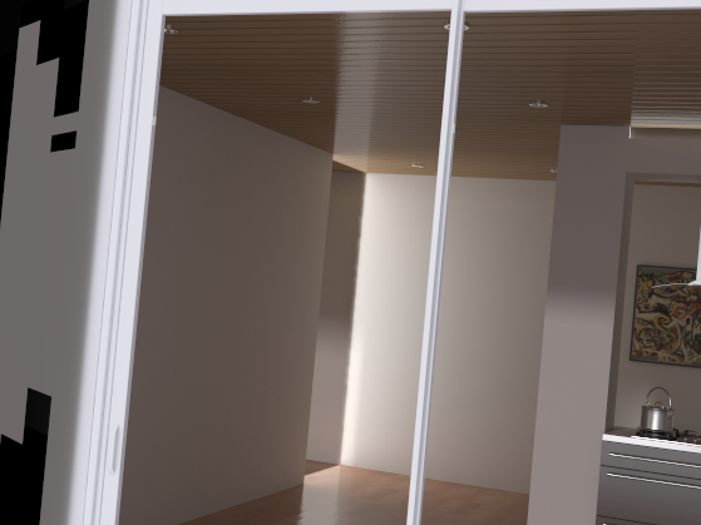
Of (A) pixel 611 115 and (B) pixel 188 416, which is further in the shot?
(B) pixel 188 416

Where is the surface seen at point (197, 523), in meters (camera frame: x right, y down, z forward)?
(-1.00, 1.70, 7.20)

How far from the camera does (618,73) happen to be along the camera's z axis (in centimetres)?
518

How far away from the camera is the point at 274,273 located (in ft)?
26.9

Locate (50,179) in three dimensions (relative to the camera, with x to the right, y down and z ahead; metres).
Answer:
(-1.06, -0.29, 3.88)

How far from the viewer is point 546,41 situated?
4690 mm

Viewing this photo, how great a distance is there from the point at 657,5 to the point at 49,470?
2.48 meters

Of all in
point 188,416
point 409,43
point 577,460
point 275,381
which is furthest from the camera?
point 275,381

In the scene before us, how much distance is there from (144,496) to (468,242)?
428cm

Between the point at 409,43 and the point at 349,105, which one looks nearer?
the point at 409,43

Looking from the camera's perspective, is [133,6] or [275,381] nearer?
[133,6]

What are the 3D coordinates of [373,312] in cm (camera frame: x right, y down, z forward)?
(20, 46, 1020)

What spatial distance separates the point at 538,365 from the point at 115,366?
6366 millimetres

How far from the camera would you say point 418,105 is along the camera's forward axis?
6.48 metres

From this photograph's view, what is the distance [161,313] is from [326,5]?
349 centimetres

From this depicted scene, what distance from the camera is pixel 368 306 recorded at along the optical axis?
402 inches

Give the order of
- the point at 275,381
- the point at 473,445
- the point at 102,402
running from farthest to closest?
the point at 473,445 → the point at 275,381 → the point at 102,402

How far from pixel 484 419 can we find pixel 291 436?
1940 millimetres

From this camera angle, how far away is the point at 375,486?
9.23m

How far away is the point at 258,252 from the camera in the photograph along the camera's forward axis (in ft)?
26.0

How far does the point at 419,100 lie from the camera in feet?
20.7

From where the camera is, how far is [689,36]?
14.5 feet

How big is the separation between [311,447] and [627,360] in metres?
2.97
